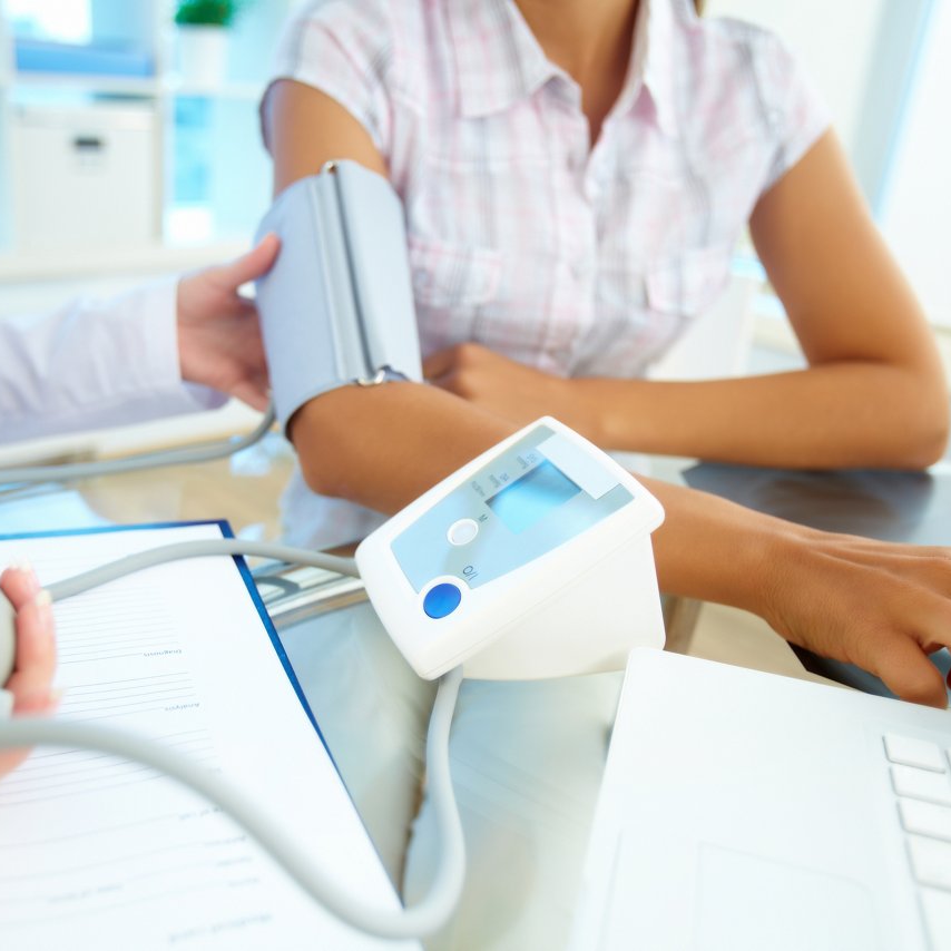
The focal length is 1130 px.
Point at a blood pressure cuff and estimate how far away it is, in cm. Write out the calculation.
Pixel: (337, 286)
Edge pixels: (285, 430), (345, 162)
Size in the image = sqrt((345 - 285)^2 + (430 - 162)^2) = 275 px
Actual size: about 15.8 cm
Distance from the camera = focal length * actual size / size in the image = 1130 * 15.8 / 275 = 64.9 cm
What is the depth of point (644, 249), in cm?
87.1
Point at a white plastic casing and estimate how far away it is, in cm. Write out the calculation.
Pixel: (539, 574)
Edge pixels: (371, 596), (650, 539)
Size in the image = sqrt((650 - 371)^2 + (596 - 539)^2) = 285 px
Actual size: about 12.0 cm
Distance from the camera = focal length * actual size / size in the image = 1130 * 12.0 / 285 = 47.6 cm
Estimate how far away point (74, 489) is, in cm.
66.4
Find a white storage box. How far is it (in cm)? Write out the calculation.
Pixel: (85, 177)
Edge pixels: (15, 172), (160, 183)
Size in the image = sqrt((160 - 15)^2 + (183 - 172)^2) = 145 px
Actual size: about 22.8 cm
Distance from the camera = focal length * actual size / size in the image = 1130 * 22.8 / 145 = 177.7 cm
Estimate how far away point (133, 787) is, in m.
0.42
